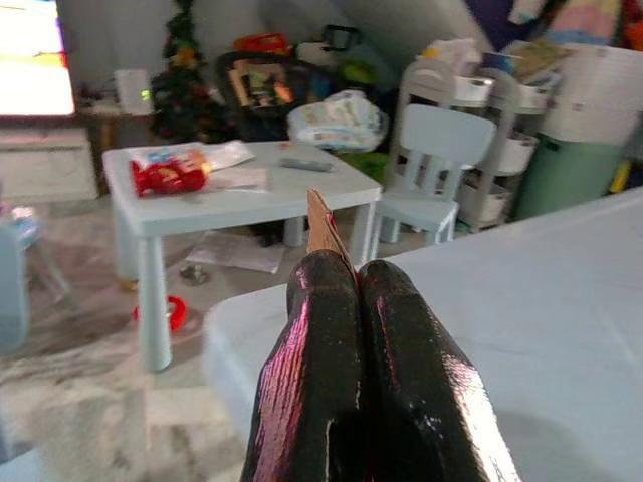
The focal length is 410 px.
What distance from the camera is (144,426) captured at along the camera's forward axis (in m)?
0.945

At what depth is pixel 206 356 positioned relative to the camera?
23.2cm

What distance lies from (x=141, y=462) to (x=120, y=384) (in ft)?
0.758

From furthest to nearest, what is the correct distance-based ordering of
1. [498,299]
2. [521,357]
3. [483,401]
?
[498,299] → [521,357] → [483,401]

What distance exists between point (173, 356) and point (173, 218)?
0.444 meters

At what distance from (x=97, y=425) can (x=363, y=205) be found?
889mm

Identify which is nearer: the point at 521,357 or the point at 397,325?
the point at 397,325

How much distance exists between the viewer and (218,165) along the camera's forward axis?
1199 mm

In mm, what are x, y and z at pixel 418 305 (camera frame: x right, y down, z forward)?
(17, 12, 73)

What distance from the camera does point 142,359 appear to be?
3.506 ft

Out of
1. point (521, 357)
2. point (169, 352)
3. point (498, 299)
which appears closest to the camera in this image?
point (521, 357)

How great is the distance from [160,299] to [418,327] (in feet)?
3.367

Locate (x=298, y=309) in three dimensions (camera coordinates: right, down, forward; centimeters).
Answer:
(-0.4, 1.3, 7.0)

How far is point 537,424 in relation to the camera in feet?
0.635

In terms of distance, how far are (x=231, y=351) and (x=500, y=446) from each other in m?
0.180

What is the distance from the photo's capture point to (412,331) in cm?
6.7

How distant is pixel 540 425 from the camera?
193mm

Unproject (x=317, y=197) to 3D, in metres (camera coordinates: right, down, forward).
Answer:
(-0.002, -0.014, 0.145)

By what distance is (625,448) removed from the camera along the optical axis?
0.618ft

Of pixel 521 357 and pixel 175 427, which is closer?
pixel 521 357

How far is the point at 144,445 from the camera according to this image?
909 mm

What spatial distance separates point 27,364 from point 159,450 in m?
0.458

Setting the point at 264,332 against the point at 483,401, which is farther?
the point at 264,332
